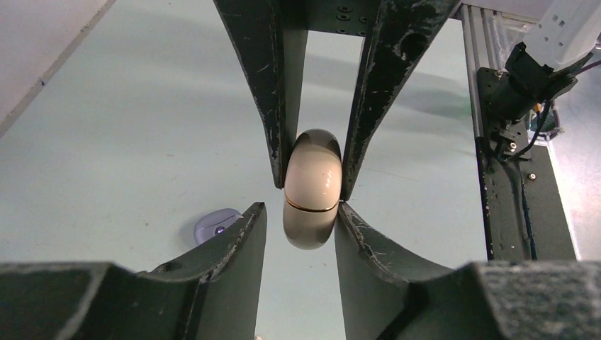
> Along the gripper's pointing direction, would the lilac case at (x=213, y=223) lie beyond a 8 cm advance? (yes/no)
yes
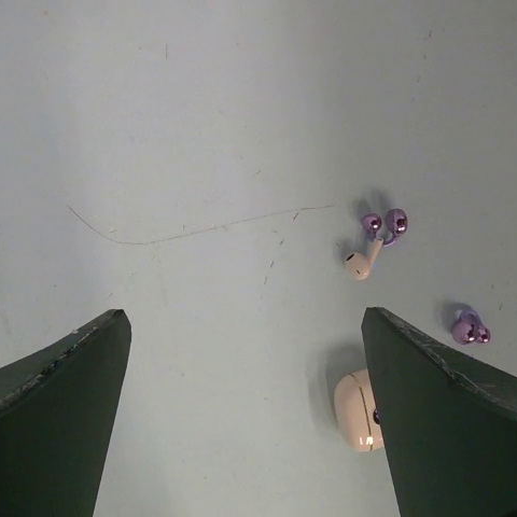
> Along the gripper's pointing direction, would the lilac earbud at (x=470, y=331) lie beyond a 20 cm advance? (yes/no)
no
